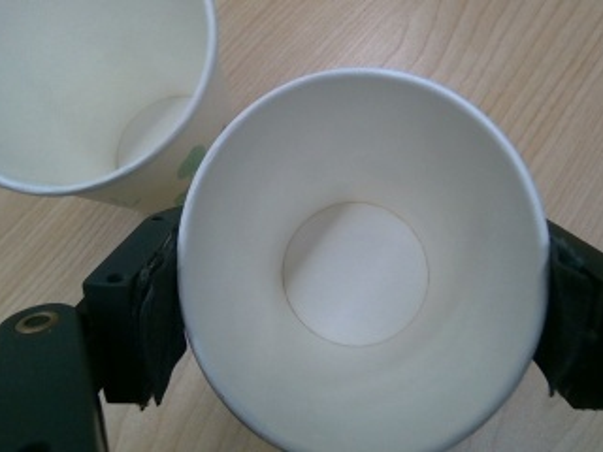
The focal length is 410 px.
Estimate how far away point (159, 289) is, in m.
0.076
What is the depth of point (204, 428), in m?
0.154
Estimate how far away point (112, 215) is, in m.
0.172
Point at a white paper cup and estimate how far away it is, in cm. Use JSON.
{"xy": [364, 242], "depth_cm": 13.7}
